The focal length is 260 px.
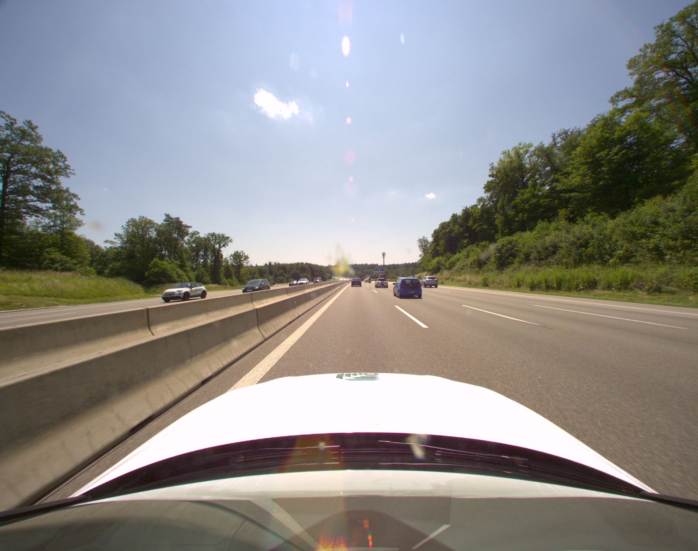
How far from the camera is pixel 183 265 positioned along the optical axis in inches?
2842

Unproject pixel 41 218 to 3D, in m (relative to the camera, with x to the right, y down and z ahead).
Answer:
(-46.07, -8.06, 38.57)

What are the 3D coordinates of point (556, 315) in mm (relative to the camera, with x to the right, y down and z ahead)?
(7578, 1522, 9751)

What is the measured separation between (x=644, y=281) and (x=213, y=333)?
2556 centimetres

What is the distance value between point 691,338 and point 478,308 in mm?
6255

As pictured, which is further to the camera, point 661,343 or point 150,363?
point 661,343

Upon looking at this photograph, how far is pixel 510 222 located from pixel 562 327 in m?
51.9

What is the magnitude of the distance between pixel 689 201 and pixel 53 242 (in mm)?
69906

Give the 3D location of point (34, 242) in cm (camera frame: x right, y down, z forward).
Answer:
(-4253, -414, 3481)

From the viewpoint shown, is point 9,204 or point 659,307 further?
point 9,204

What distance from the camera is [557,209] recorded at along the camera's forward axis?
46.1 meters

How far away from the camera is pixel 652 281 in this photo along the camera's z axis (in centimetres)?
1699

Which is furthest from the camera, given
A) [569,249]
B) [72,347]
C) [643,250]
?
[569,249]

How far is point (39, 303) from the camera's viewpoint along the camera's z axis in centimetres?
2212

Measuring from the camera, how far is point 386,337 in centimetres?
640

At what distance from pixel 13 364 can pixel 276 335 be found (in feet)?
13.8

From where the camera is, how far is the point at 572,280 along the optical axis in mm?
23106

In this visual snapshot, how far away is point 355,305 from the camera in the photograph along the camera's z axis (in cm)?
1401

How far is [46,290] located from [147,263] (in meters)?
47.5

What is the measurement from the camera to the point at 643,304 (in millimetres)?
14055

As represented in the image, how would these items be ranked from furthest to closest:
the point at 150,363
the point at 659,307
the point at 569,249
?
the point at 569,249 → the point at 659,307 → the point at 150,363

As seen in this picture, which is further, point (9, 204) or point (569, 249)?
point (9, 204)

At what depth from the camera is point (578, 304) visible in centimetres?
1342
